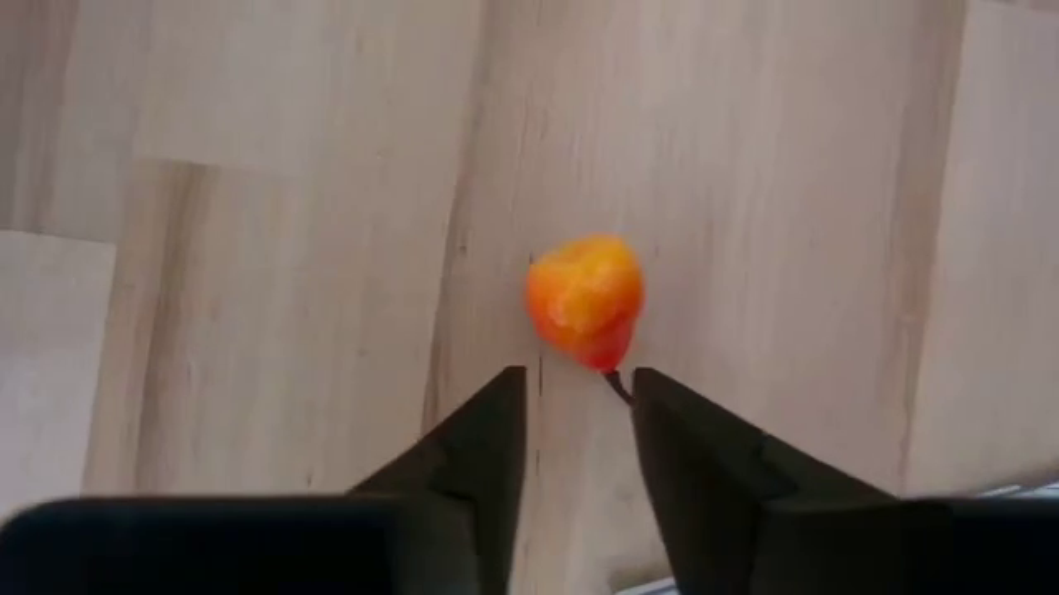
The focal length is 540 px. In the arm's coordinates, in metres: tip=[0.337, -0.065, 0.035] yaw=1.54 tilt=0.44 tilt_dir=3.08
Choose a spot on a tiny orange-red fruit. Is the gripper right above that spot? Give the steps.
Tiny orange-red fruit: pixel (586, 278)
Where the gripper would land: (569, 384)
Error right in the picture ≈ 0.003 m
Error up in the picture ≈ 0.026 m
Picture right, in the arm's axes = (cos(yaw), sin(yaw)) = (cos(1.54), sin(1.54)) = (0.031, 1.000)
Picture up, in the arm's axes = (-sin(yaw), cos(yaw)) = (-1.000, 0.031)
Move = error right × picture right + error up × picture up = 0.003 × (0.031, 1.000) + 0.026 × (-1.000, 0.031) = (-0.026, 0.004) m
New position = tip + move = (0.337, -0.065) + (-0.026, 0.004) = (0.311, -0.061) m
Distance to move = √((-0.026)² + 0.004²) = 0.026 m
Lined up (within 0.02 m)? 0.026 ≥ 0.02, so no
